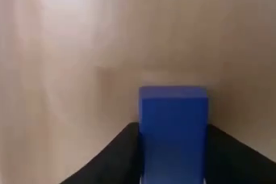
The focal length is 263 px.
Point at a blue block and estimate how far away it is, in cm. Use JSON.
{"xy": [172, 139], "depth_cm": 9.1}
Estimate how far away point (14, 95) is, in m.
0.102
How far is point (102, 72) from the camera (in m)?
0.097
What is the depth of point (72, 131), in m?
0.106
